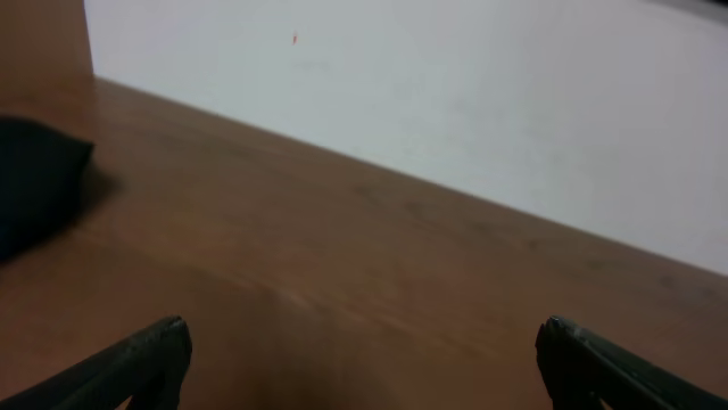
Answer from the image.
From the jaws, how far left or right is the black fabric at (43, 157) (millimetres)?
300 mm left

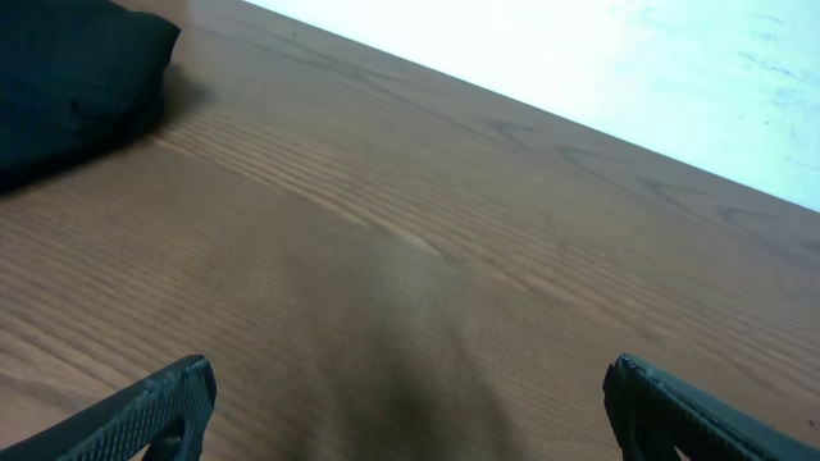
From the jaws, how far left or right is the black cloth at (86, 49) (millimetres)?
234 mm left

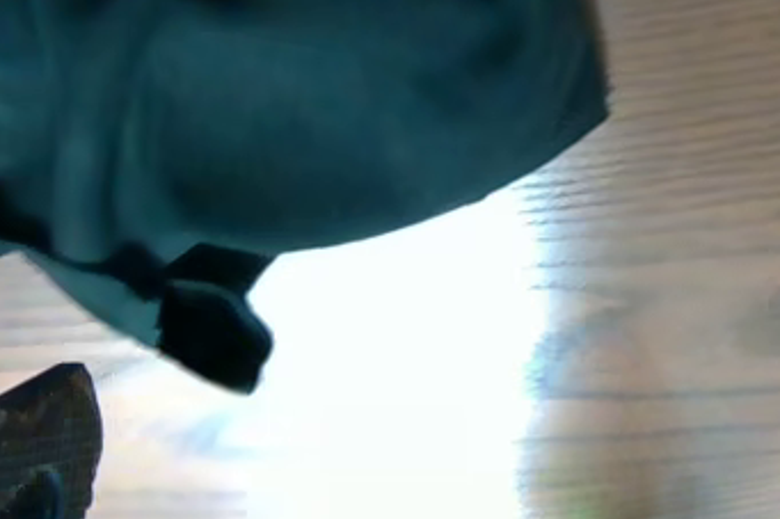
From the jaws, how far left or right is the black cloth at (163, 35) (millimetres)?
66 mm left

